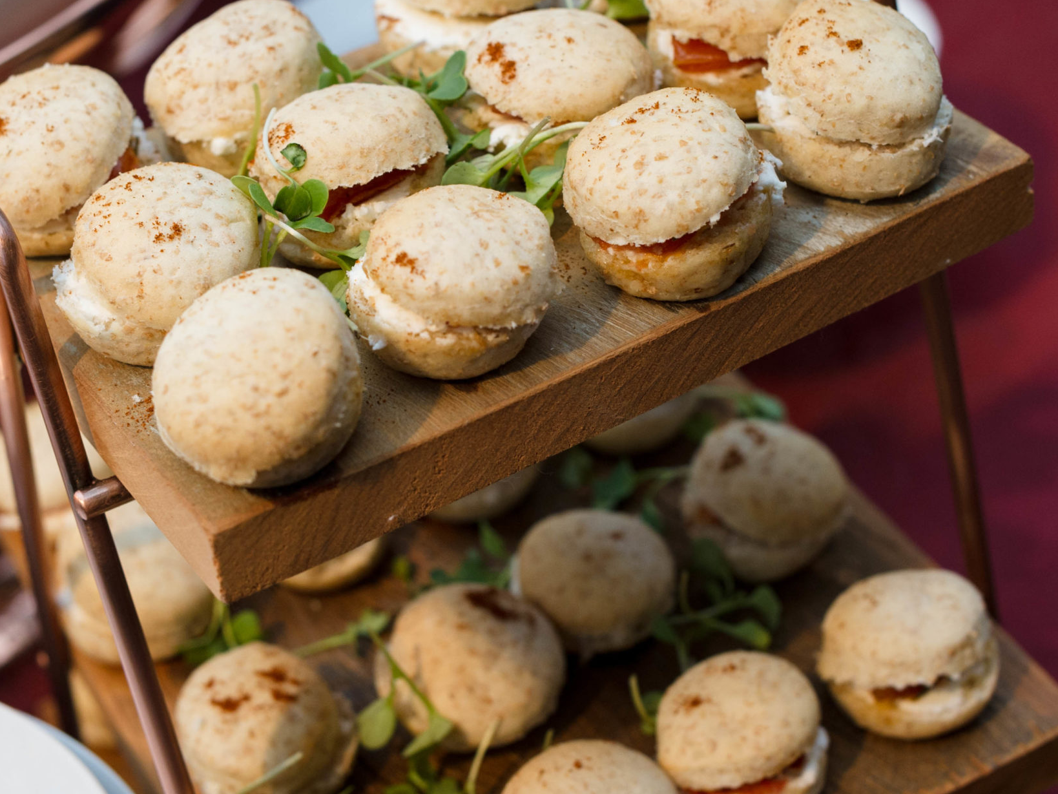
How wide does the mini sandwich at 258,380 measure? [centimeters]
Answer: 4.8 cm
